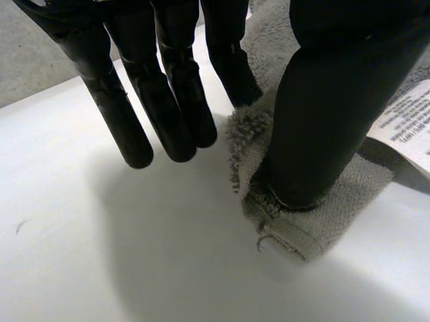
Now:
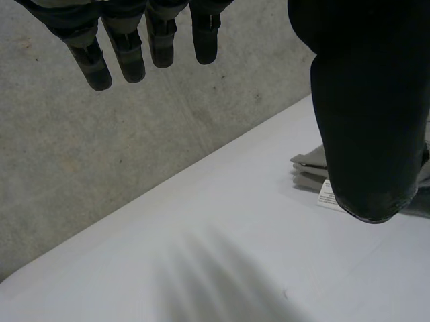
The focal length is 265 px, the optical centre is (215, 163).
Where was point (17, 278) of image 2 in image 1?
out of view
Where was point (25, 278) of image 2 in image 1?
out of view
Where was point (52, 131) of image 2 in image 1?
out of view
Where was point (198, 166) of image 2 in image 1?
[62, 85]
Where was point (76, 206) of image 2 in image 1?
out of view
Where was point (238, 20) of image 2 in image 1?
out of view
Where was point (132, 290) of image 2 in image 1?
out of view
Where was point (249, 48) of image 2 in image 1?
out of view
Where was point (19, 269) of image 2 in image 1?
out of view
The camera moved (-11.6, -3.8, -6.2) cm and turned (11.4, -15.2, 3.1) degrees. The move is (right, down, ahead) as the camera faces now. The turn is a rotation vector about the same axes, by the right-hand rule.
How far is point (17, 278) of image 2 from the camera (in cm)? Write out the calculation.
In image 1: out of view, so can't triangulate
Estimated depth ≈ 53.4 cm
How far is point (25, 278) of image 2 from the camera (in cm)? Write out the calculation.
In image 1: out of view, so can't triangulate
Estimated depth ≈ 51.1 cm
